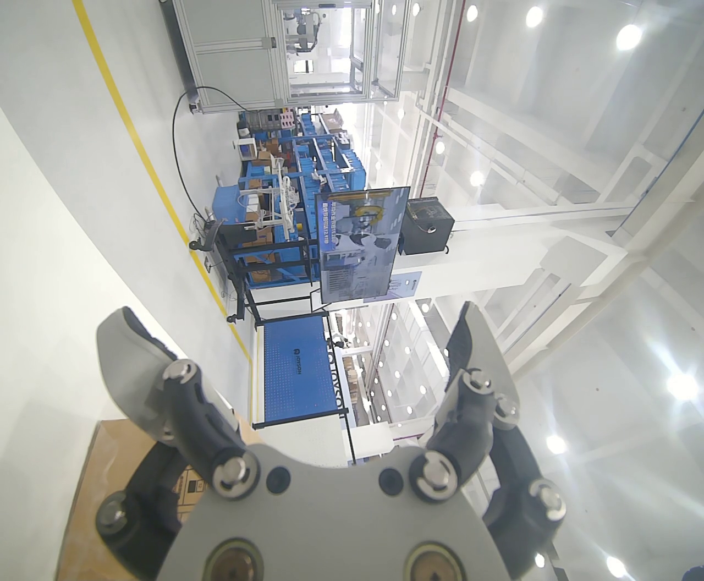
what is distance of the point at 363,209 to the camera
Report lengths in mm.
About 2246 mm from the camera.

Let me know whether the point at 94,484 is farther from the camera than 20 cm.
Yes.

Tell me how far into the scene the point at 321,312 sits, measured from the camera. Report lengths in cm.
The camera is 400.0 cm from the point at 321,312.

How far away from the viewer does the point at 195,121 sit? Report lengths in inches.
Maybe 96.4 in.

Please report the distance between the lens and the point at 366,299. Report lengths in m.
I'd estimate 3.373 m.

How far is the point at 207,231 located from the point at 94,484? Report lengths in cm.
It comes to 245.7 cm.

